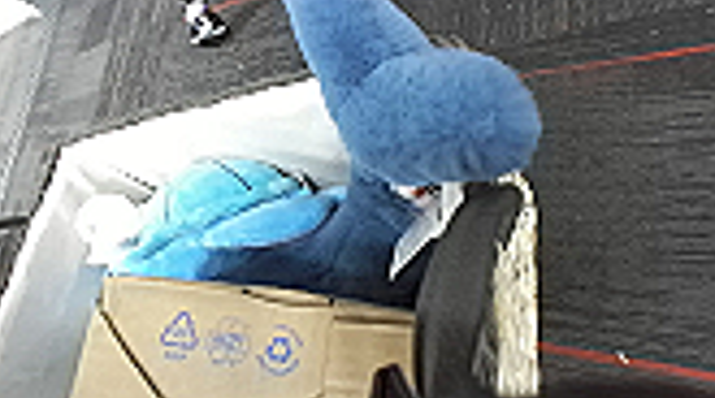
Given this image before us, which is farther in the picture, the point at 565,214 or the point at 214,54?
the point at 214,54

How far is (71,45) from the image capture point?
4.205 ft

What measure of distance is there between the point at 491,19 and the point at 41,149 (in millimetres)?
1442

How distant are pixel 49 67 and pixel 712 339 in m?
1.842

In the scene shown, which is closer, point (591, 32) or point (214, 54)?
point (591, 32)

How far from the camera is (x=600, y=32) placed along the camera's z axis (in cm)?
44.9

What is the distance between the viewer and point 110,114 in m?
1.037

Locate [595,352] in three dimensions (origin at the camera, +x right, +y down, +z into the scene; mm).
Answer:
(239, 155, 382)

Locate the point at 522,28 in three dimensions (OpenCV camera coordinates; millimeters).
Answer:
(215, -223, 499)

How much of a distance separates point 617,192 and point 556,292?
0.405ft

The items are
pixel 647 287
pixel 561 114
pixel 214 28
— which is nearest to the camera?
pixel 647 287

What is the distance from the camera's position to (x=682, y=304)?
0.357m

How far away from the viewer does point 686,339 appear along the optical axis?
350mm

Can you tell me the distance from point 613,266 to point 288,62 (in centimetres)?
60.5

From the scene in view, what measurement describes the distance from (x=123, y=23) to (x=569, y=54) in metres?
1.213

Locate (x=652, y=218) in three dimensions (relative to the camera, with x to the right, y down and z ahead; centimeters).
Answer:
(29.7, 2.0, 38.5)

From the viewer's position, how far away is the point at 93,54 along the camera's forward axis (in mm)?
1183

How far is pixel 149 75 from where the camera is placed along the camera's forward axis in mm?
975

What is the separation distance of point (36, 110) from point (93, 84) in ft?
1.267

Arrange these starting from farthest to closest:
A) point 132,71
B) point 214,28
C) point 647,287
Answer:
point 132,71
point 214,28
point 647,287

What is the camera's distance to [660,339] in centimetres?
35.9

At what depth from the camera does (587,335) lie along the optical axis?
0.389 metres

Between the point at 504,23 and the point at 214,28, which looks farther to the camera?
the point at 214,28
